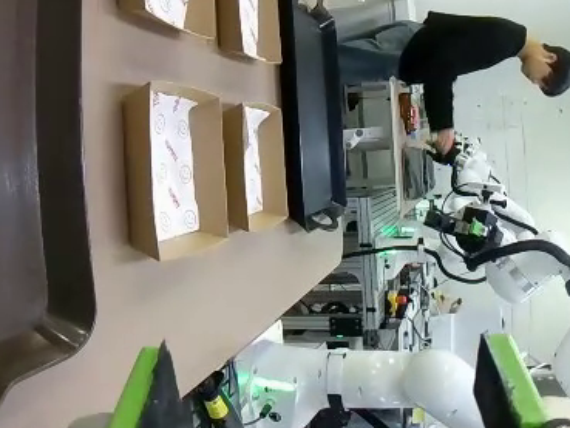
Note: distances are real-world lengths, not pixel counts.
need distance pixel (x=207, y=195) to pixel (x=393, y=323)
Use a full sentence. Pixel (x=207, y=195) and pixel (x=393, y=323) are 2.16 m apart.
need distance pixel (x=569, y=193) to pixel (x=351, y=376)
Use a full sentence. Pixel (x=569, y=193) and pixel (x=351, y=376) are 4.06 m apart.
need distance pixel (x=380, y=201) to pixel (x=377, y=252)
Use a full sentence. Pixel (x=380, y=201) and pixel (x=377, y=252) are 0.31 m apart.
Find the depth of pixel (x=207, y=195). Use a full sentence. Pixel (x=207, y=195) has a depth from the camera of 0.56 m.
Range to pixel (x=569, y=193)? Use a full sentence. Pixel (x=569, y=193) lies at roughly 4.32 m from the camera.
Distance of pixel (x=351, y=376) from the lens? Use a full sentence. The z-distance from the camera to pixel (x=351, y=376) is 0.98 m.
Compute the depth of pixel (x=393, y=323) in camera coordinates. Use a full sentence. In camera coordinates, pixel (x=393, y=323) has a depth of 2.57 m.
